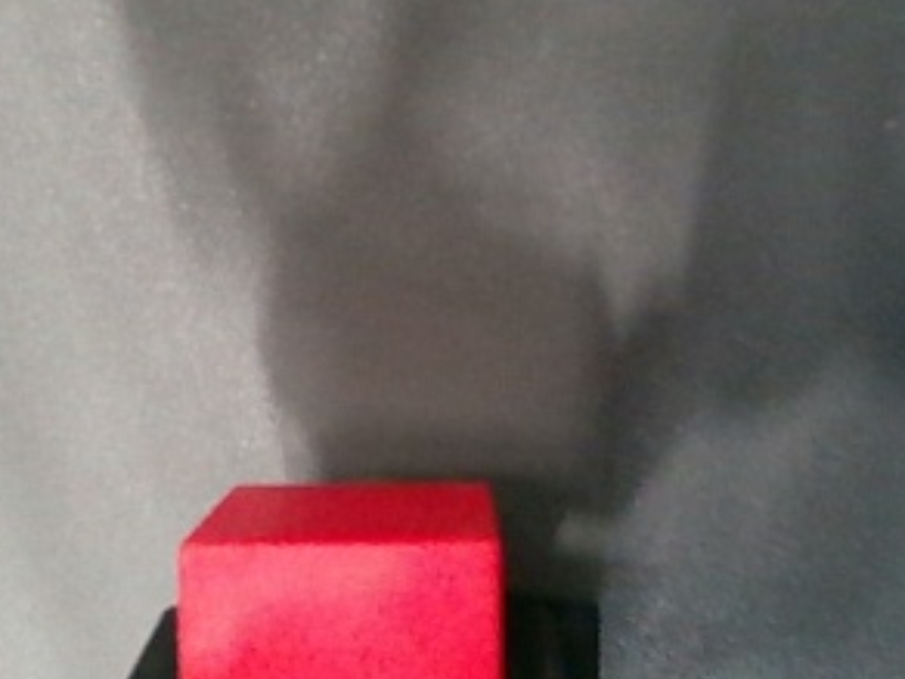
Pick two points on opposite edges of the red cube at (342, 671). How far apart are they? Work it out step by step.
True size ≈ 3.6 cm
Edges: (181, 675), (504, 668)
Apparent size = √((504 − 181)² + (675 − 668)²) = 323 px
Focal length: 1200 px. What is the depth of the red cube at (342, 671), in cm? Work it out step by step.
Depth = focal length × true size ÷ apparent size = 1200 × 3.6 ÷ 323 = 13.4 cm
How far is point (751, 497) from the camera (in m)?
0.163
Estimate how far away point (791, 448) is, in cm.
15.8
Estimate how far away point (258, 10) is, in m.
0.134
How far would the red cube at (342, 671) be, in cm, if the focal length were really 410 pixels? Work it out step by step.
Depth = focal length × true size ÷ apparent size = 410 × 3.6 ÷ 323 = 4.6 cm
